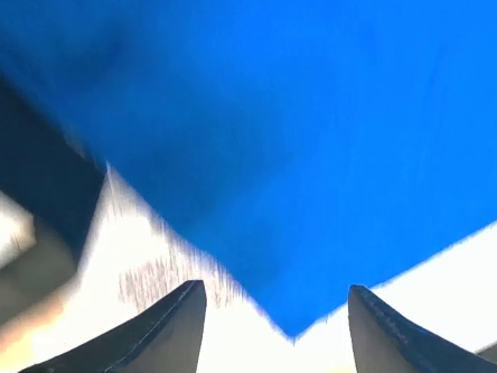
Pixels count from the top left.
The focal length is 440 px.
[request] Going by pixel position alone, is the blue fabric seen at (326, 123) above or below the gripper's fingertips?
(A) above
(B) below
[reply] (A)
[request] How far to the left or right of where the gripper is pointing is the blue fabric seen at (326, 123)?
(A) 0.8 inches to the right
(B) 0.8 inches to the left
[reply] (A)
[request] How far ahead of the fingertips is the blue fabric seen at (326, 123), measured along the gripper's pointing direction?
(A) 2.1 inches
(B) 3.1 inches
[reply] (B)
